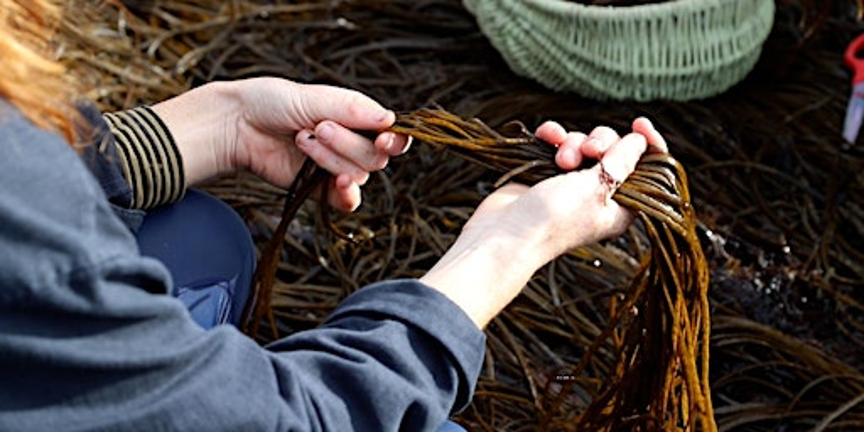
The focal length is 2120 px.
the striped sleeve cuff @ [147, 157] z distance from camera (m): 1.59
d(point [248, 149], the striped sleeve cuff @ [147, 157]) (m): 0.08
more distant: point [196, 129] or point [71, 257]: point [196, 129]
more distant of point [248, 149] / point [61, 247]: point [248, 149]
